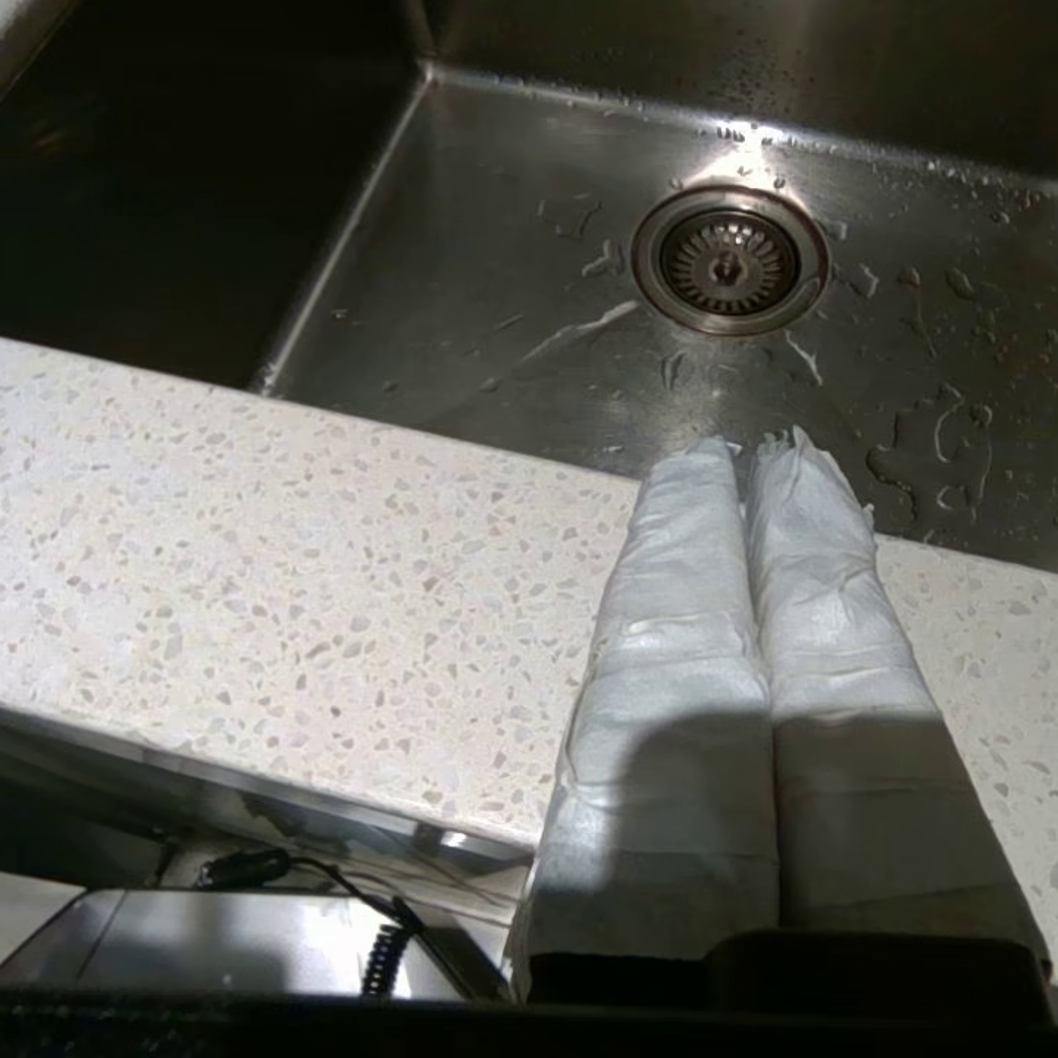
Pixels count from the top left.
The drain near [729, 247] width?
119 millimetres
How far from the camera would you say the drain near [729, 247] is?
596 millimetres
